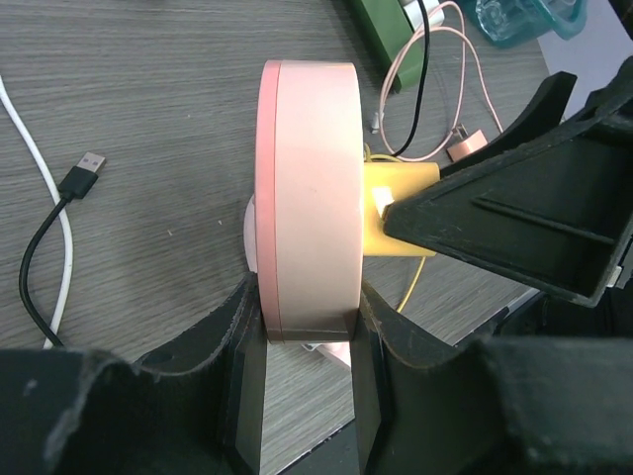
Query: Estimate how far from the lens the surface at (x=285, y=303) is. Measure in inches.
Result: Somewhere near 4.2 inches.
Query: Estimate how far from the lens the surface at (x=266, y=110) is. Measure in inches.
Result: Somewhere near 3.9 inches.
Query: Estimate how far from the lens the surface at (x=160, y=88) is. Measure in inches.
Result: Somewhere near 10.4 inches.
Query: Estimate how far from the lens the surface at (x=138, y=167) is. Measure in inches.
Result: Somewhere near 9.7 inches.
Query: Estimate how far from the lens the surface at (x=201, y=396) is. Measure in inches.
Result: Somewhere near 2.3 inches.
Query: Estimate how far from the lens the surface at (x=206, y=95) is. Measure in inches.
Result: Somewhere near 11.1 inches.
